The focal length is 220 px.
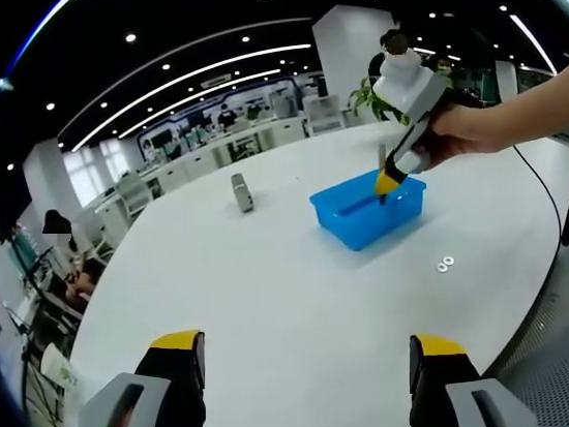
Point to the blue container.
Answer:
(364, 209)

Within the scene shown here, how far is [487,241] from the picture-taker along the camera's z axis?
0.703ft

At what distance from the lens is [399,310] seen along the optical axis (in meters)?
0.192

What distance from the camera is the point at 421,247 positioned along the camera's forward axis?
0.257 meters

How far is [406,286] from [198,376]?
23.2cm

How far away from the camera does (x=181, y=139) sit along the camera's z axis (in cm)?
456.8

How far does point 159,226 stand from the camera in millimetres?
627

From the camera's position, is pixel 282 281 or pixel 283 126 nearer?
pixel 282 281

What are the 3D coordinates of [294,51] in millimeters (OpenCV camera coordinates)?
(102, -3716, 3981)

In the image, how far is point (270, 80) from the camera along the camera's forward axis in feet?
14.232

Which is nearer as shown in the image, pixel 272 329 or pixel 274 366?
pixel 274 366

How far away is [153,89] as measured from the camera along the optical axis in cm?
353.6

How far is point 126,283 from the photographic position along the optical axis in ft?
1.302

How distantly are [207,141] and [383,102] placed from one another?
477.0cm

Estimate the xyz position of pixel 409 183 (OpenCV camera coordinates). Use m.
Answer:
(0.214, -0.056, 0.334)

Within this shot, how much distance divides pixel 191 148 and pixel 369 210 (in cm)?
513.2

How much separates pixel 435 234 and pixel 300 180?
39.1 cm

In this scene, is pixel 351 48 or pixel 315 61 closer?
pixel 351 48
